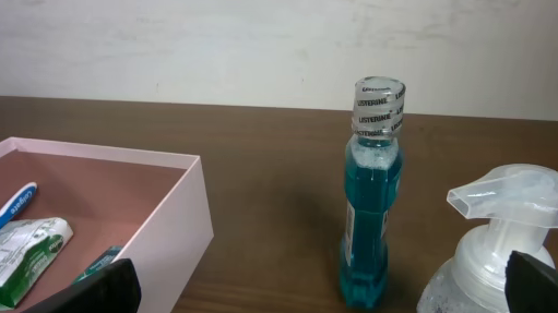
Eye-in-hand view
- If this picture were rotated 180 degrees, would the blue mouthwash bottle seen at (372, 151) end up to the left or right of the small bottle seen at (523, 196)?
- Right
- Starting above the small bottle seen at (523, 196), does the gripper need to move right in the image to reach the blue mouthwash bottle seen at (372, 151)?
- No
